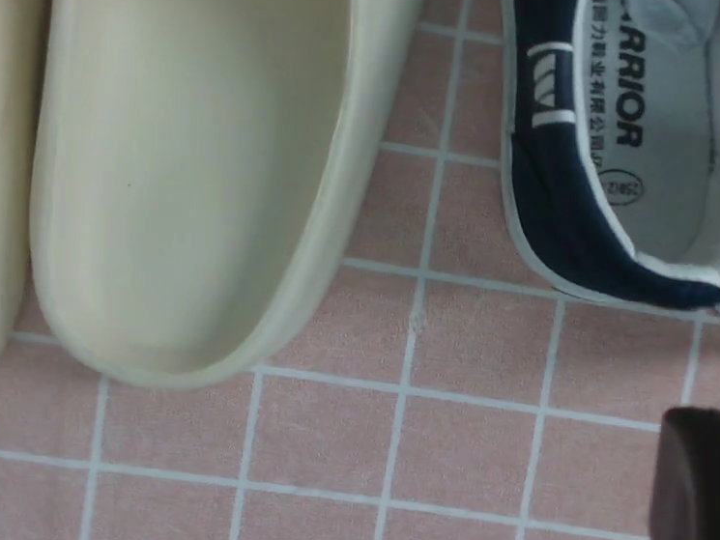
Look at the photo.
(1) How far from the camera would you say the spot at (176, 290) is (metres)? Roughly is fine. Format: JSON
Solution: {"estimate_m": 0.28}
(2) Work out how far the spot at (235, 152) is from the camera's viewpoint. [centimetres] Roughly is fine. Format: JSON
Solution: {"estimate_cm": 28}
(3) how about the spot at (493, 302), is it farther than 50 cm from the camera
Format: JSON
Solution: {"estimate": false}
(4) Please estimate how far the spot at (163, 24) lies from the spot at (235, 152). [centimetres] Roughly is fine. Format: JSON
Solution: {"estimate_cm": 4}
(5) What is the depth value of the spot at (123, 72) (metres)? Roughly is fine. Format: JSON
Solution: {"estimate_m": 0.26}
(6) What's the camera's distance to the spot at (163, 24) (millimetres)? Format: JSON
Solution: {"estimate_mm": 268}
